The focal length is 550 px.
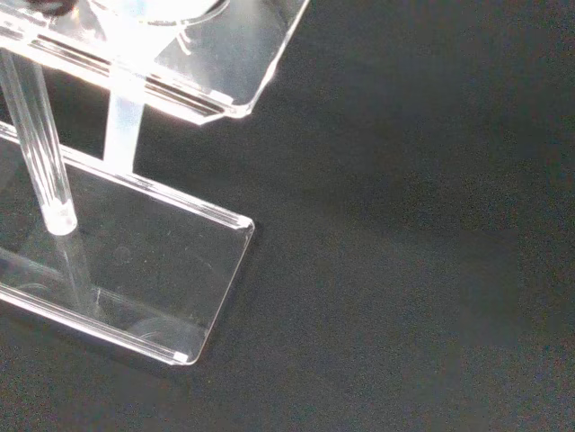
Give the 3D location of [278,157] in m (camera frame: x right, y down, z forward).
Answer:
(-0.008, -0.041, 0.374)

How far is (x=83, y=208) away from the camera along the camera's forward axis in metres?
0.320

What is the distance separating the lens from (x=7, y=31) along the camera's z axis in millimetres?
145

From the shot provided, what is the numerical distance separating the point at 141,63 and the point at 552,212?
0.347 metres

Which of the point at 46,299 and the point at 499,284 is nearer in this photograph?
the point at 46,299

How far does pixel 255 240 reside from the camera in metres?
0.336

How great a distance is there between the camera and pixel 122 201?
0.328 m

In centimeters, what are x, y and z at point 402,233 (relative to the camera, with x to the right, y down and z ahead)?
(7.4, 1.1, 36.3)

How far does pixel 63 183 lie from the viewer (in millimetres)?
276

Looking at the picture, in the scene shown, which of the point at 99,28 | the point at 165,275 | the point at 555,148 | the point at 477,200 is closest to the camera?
the point at 99,28

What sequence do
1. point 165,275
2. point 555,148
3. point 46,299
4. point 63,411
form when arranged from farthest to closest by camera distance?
point 555,148, point 165,275, point 46,299, point 63,411

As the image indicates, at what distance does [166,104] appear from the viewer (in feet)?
0.477

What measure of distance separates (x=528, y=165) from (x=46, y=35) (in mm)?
371

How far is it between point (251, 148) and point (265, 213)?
5.2 cm

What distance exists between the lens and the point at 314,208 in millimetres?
358

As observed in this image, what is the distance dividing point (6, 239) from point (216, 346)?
0.128 metres

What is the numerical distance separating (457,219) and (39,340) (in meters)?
0.269

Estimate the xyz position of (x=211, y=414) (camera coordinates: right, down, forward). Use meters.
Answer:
(-0.039, 0.099, 0.278)

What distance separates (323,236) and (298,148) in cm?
7.1

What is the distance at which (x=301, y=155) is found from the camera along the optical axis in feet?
1.245

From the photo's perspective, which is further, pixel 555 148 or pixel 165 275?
pixel 555 148

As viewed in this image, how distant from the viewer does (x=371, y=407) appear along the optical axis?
0.297 metres
